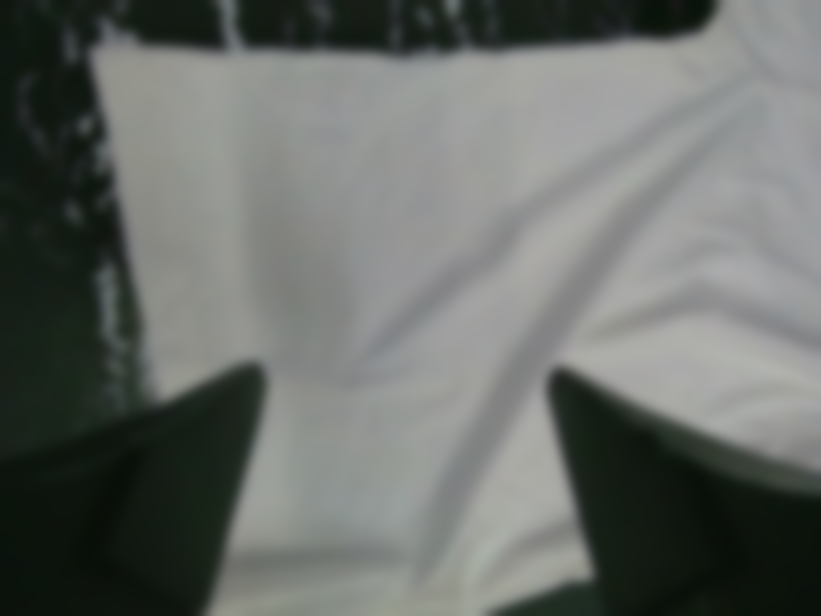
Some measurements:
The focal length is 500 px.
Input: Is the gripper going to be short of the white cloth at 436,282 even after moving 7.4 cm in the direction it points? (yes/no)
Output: yes
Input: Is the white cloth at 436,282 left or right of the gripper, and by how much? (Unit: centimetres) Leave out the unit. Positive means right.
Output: 1.6
